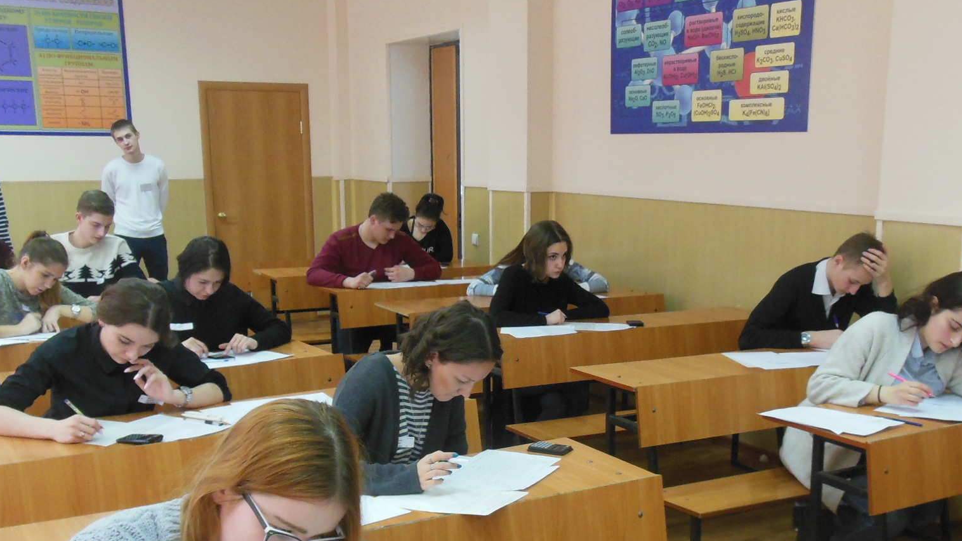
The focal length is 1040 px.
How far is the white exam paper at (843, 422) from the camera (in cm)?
315.1
